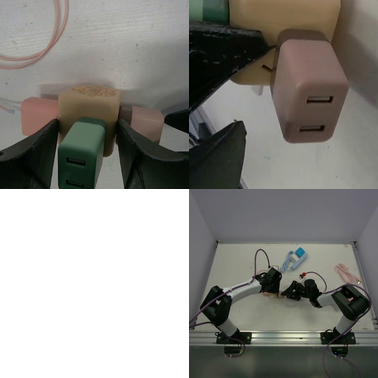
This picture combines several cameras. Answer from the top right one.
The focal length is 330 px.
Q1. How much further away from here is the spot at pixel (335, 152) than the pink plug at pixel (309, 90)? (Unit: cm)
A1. 8.2

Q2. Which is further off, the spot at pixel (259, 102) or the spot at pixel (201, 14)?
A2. spot at pixel (259, 102)

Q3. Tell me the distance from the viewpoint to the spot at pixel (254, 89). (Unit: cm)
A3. 34.2

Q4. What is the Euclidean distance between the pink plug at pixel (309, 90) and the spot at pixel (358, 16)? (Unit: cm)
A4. 6.5

